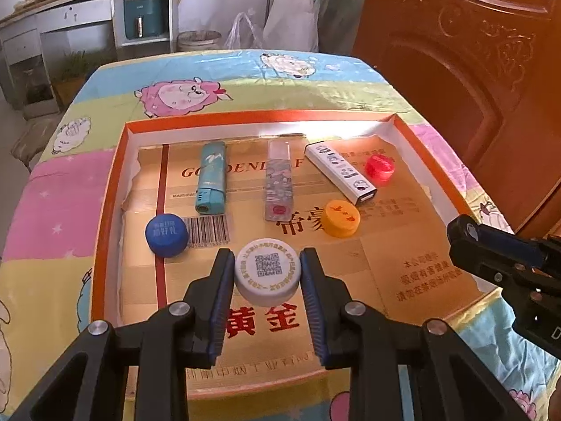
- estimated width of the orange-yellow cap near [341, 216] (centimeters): 3
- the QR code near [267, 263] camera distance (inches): 5
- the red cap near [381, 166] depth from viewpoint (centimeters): 25
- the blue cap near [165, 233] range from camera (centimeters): 17
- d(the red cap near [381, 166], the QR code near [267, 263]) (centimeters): 18
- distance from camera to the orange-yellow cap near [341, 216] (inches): 8
